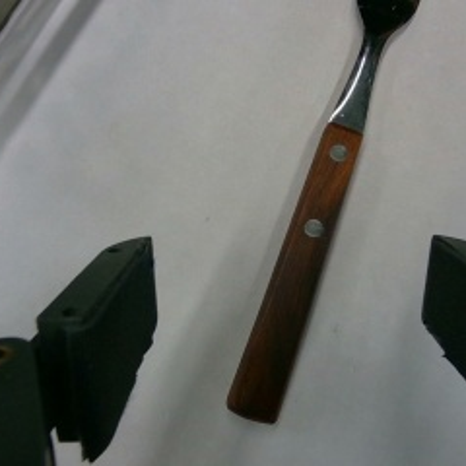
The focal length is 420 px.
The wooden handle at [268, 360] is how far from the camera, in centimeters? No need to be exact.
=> 13
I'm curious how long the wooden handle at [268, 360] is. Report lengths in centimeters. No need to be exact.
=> 10
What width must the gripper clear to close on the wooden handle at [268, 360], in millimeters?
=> 14
